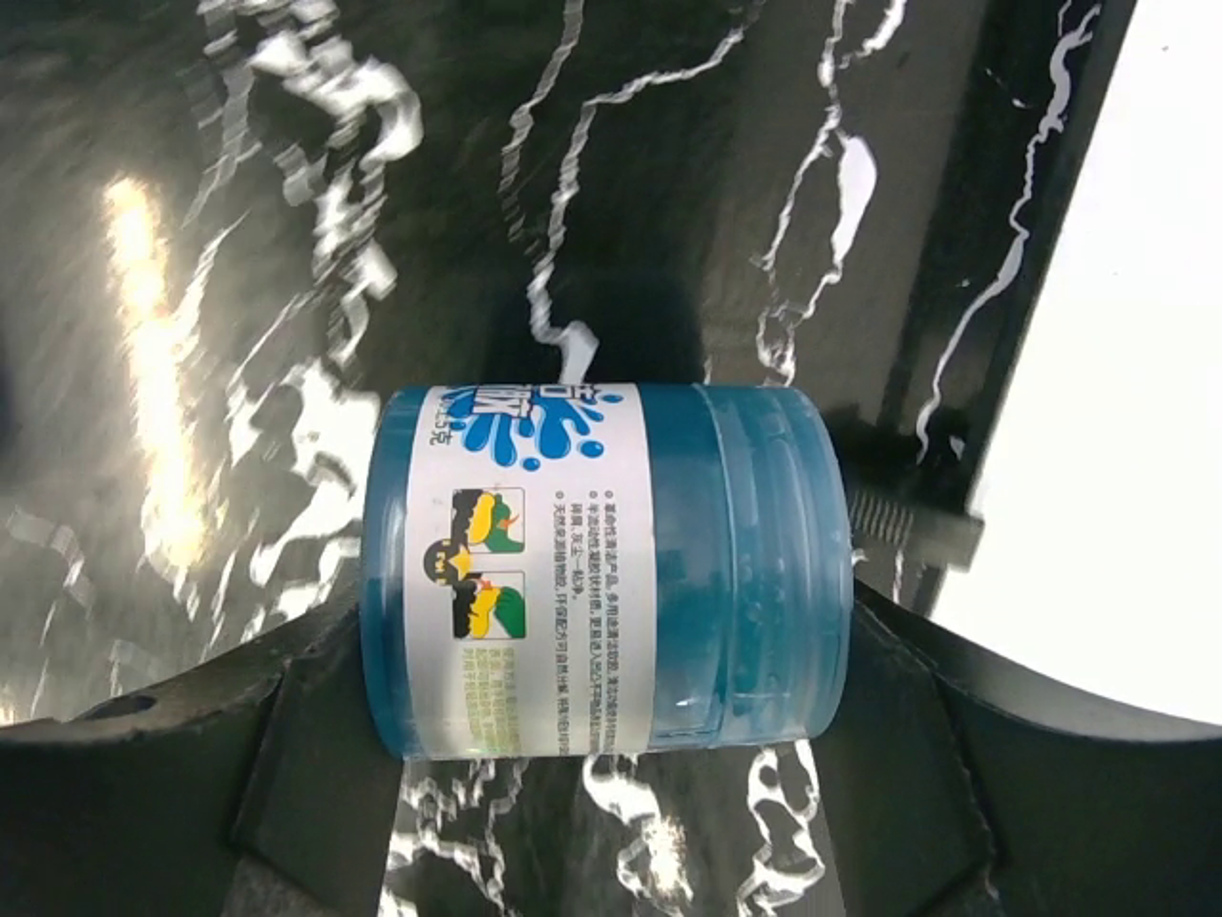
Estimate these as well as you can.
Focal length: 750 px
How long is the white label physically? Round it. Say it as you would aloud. Six centimetres
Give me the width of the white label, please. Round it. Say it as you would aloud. Three centimetres
